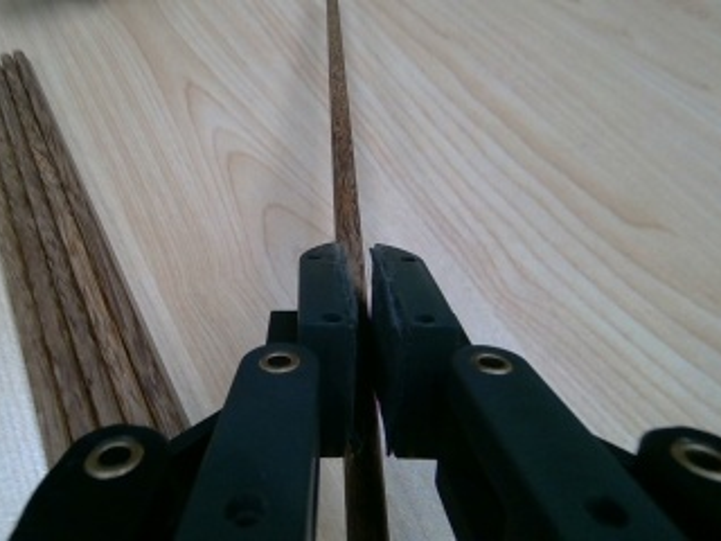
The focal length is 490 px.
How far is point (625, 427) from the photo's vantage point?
14.7 cm

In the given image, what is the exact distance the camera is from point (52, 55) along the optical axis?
0.665 feet

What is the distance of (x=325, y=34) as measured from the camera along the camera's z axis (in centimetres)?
23.6

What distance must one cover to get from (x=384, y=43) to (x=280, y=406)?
0.713 ft

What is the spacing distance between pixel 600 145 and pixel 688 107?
0.06m

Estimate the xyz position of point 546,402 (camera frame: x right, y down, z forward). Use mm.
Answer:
(24, 17, 65)

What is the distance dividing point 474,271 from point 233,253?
81 millimetres

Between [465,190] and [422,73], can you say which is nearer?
[465,190]

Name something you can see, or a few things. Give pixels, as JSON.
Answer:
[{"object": "dark wooden chopstick", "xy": [343, 147]}]

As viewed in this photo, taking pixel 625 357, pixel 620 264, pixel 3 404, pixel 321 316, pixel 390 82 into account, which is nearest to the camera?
pixel 321 316

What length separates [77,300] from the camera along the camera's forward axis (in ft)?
0.46

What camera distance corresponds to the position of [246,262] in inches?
6.25

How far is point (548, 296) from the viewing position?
6.65 inches

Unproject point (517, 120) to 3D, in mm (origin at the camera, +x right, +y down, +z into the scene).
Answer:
(67, -65, 218)

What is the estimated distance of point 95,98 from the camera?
7.53 inches

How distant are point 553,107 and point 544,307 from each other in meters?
0.11

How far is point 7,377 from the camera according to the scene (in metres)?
0.13
